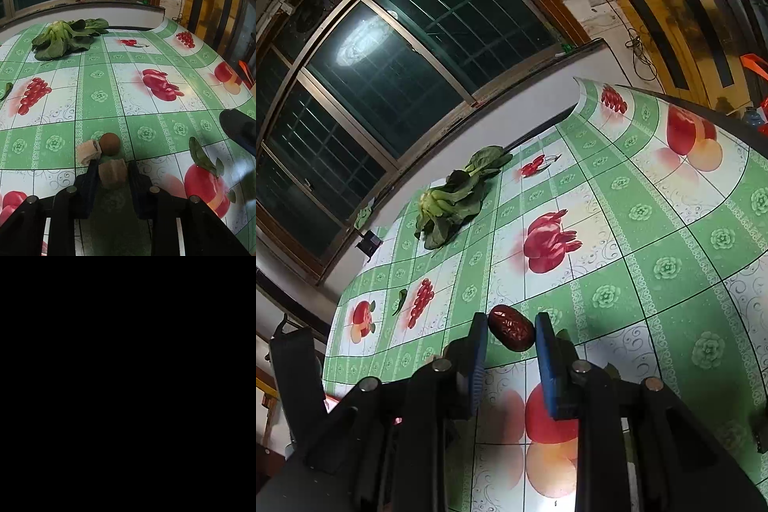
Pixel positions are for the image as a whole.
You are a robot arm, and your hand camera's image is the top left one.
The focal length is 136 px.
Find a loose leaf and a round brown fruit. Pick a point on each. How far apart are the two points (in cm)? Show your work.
Loose leaf: pixel (5, 91), depth ≈ 19.0 cm
Round brown fruit: pixel (109, 144), depth ≈ 12.0 cm
Difference across the image ≈ 21.7 cm
Depth difference = 19.0 - 12.0 = 7.0 cm
Straight-line distance = sqrt(difference across the image^2 + depth difference^2) = sqrt(21.7^2 + 7.0^2) = 22.8 cm
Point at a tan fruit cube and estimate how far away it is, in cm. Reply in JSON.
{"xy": [112, 178], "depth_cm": 10.3}
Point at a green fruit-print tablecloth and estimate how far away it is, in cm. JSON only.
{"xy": [99, 96], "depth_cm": 18.0}
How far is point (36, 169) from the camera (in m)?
0.12
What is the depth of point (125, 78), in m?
0.21
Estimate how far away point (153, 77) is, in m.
0.21
